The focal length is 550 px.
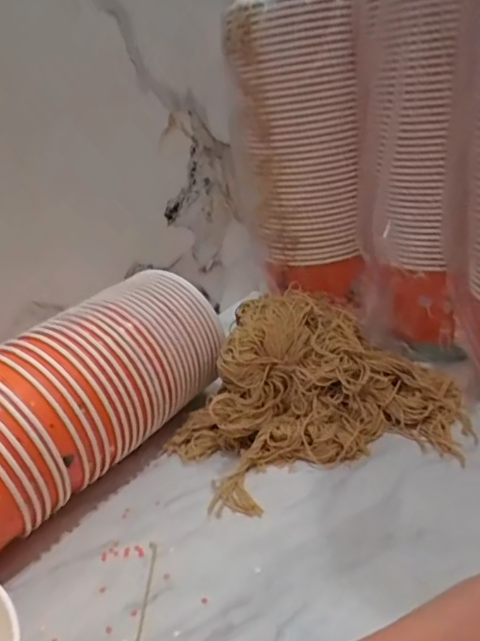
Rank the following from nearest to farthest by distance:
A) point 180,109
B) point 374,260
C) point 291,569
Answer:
point 291,569 < point 374,260 < point 180,109

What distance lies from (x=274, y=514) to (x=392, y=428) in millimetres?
167

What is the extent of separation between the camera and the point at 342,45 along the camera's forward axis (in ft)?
2.01

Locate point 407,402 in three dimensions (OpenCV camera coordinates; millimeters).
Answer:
(180, 88, 586)

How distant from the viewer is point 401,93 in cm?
57.2

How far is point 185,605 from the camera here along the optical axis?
0.43 m

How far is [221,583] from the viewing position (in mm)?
445

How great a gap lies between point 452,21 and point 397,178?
0.533 feet

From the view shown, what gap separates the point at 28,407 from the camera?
0.47 meters

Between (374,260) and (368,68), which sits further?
(374,260)

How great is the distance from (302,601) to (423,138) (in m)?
0.47

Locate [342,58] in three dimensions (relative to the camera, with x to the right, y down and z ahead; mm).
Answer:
(116, -298, 618)

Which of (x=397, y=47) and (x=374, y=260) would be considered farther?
(x=374, y=260)

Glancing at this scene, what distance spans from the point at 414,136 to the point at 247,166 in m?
0.21

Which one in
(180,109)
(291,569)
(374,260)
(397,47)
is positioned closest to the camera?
(291,569)

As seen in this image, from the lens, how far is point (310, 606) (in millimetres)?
416

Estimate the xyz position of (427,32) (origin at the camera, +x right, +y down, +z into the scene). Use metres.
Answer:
(0.184, -0.282, 0.531)

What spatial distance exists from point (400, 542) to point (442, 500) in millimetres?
68

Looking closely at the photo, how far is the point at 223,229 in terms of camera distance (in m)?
0.90

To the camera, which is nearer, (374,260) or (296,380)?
(296,380)

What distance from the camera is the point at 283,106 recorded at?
641mm

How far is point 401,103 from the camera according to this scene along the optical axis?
0.58 m

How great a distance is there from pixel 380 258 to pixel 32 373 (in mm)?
409
